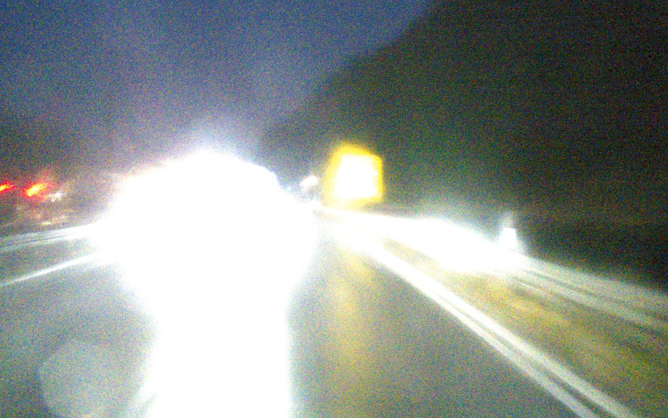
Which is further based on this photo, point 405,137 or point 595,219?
point 405,137

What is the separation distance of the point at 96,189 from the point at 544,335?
33.5 metres

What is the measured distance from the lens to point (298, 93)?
145 feet

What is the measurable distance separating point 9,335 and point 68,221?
30.4m

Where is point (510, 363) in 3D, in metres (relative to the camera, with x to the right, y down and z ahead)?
(1.79, 1.50, 6.42)

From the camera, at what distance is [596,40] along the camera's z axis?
16187mm

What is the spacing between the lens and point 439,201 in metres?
26.9

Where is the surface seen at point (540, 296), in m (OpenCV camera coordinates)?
(2.82, 1.13, 8.62)

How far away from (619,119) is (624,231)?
516cm

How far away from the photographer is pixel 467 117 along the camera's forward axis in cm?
2602

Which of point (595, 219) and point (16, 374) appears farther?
point (595, 219)

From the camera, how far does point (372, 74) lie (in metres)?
44.1

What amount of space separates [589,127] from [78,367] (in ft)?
44.1

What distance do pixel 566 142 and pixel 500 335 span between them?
377 inches

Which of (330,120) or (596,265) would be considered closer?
(596,265)

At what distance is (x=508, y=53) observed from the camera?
24169 millimetres

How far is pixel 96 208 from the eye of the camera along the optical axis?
36.2 meters

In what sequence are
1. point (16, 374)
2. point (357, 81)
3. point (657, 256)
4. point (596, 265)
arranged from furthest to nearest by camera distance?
point (357, 81) > point (596, 265) > point (657, 256) > point (16, 374)

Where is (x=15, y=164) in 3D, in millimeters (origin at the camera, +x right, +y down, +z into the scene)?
(-17429, -2305, 34417)

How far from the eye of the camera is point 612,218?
12.0 meters

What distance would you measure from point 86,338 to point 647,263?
26.4 feet

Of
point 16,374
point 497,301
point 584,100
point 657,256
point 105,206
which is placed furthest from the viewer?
point 105,206

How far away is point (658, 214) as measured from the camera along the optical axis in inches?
428
